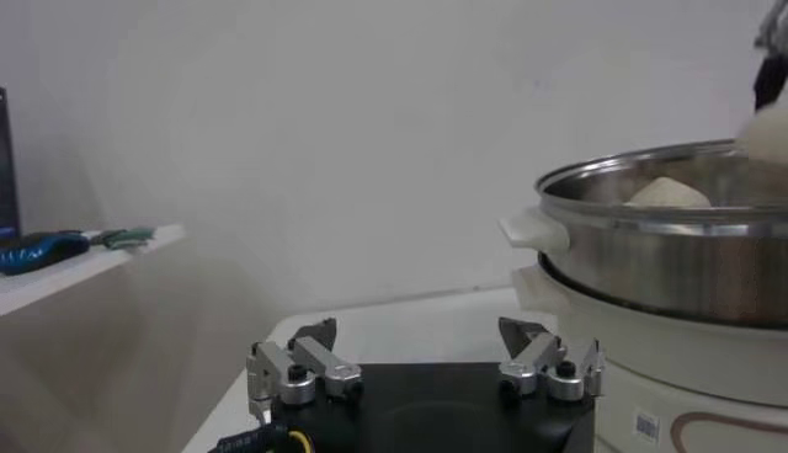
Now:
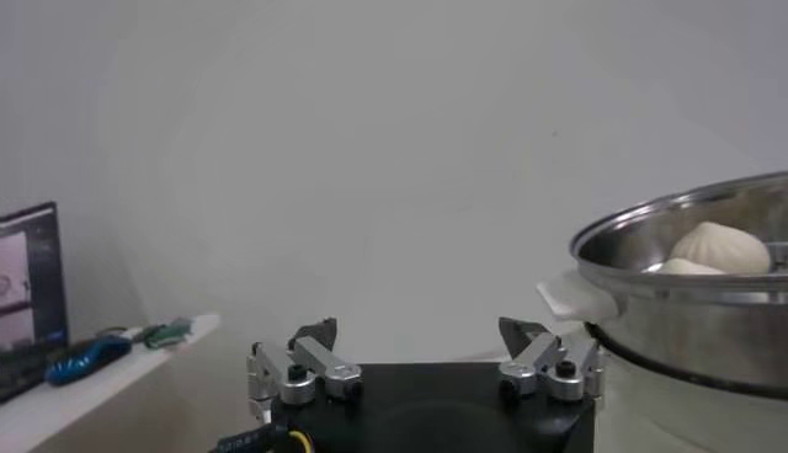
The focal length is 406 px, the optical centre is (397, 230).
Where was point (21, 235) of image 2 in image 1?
out of view
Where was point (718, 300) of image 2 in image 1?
[658, 231]
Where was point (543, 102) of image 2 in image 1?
[532, 49]
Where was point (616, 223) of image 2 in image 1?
[582, 171]
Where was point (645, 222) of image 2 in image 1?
[609, 174]
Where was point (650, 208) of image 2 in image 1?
[616, 162]
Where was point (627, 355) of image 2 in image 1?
[571, 283]
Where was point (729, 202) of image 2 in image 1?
[684, 164]
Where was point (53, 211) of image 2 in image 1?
[3, 99]
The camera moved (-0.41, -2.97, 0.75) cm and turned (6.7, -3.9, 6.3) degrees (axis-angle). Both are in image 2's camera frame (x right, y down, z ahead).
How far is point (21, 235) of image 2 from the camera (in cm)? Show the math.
In image 1: out of view, so can't triangulate
Estimated depth ≈ 62.0 cm
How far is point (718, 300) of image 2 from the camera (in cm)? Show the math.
In image 1: (658, 231)
Lens distortion: small
With the camera's turn undone = (658, 231) rotated by (-6.7, 3.9, -6.3) degrees = (701, 248)
Disparity in y = 248 - 300 = -52 px
Pixels from centre = 248 - 230 = 18 px
Depth = (focal length * move down - pixels from centre * move ahead) / disparity = (406 * (-2.97) - 18 * 0.75) / (-52) = (-1205.82 - 13.5) / (-52) = -1219.32 / (-52) = 23.4 cm
